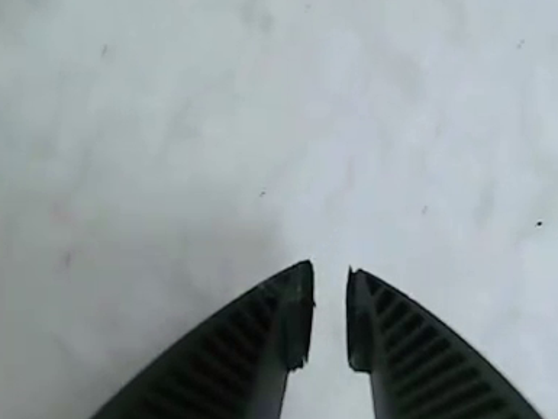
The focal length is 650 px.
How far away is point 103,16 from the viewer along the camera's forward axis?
0.178 meters

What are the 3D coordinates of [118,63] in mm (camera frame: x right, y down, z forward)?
(-41, -38, 177)

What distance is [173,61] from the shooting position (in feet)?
0.587

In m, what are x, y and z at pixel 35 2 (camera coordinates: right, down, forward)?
(-0.061, -0.052, 0.177)

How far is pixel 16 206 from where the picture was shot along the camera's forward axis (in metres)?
0.169

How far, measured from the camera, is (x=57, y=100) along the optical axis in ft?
0.570

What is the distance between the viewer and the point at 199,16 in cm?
18.1

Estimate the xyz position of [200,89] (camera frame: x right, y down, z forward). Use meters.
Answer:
(-0.020, -0.032, 0.179)

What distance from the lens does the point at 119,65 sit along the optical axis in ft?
0.580

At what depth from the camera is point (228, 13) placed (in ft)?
0.599

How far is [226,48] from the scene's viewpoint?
181 millimetres

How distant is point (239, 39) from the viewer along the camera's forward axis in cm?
18.2

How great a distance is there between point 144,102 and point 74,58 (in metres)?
0.020

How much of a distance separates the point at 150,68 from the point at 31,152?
1.42 inches

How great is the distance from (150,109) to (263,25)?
0.039 metres
